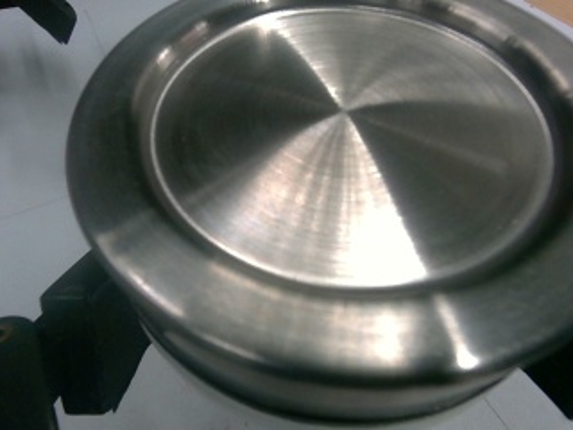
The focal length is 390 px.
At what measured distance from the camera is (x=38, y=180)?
0.787 ft

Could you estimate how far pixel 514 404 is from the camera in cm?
16.7

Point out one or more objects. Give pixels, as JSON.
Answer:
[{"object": "metal tin", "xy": [360, 180]}]

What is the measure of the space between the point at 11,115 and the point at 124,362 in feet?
0.882

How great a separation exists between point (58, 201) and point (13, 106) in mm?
106

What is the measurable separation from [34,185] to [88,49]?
150 millimetres

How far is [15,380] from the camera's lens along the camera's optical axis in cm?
6.0

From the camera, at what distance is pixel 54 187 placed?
0.777 ft

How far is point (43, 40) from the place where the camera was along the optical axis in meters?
0.329

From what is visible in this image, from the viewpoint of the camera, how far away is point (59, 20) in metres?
0.246

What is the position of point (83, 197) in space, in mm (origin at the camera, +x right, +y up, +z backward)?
(-37, 3, -71)

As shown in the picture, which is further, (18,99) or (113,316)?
(18,99)

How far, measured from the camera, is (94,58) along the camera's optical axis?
1.042 feet

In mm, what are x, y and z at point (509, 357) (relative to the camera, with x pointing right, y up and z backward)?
(34, -22, -60)

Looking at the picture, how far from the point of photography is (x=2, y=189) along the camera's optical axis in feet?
0.769

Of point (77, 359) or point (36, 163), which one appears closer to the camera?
point (77, 359)

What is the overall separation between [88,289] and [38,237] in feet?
0.560

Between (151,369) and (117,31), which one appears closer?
(151,369)
